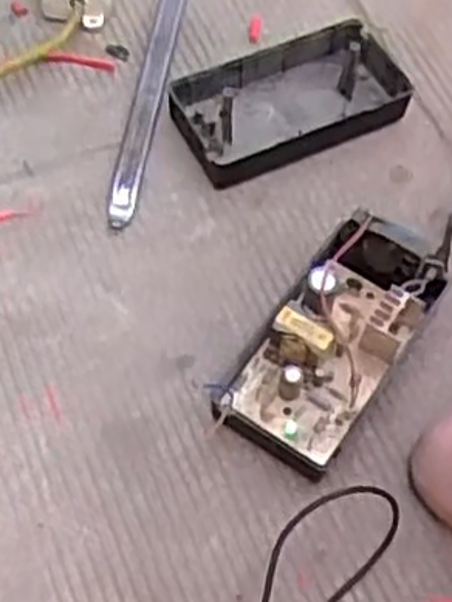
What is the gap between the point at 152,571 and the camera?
1.728ft

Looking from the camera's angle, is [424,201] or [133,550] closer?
[133,550]

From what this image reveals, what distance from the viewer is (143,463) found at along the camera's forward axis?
1.818ft

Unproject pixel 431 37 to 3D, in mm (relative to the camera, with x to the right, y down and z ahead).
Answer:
(146, -187, 712)

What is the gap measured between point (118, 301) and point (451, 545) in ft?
0.800

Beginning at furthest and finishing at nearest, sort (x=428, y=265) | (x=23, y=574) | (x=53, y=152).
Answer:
1. (x=53, y=152)
2. (x=428, y=265)
3. (x=23, y=574)

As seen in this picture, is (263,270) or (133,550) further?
(263,270)

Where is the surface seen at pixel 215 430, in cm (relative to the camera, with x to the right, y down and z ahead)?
(-0.6, 7.4, 55.3)

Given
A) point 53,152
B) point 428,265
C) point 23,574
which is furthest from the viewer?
point 53,152

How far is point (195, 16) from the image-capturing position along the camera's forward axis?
2.349 feet

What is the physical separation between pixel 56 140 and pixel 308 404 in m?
0.250

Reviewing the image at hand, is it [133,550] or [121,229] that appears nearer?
[133,550]

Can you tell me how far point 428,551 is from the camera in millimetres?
539

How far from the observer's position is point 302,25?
72.2 centimetres

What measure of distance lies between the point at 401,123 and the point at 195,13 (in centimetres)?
17.0

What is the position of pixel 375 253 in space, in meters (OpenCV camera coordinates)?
(0.089, -0.028, 0.587)

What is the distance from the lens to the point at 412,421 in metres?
0.567

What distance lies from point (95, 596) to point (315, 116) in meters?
0.349

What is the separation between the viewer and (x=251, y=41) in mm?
712

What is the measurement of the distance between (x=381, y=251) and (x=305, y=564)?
18.7 centimetres

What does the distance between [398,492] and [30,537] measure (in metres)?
0.207

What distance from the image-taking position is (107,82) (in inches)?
27.10

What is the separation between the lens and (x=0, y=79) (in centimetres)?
67.2
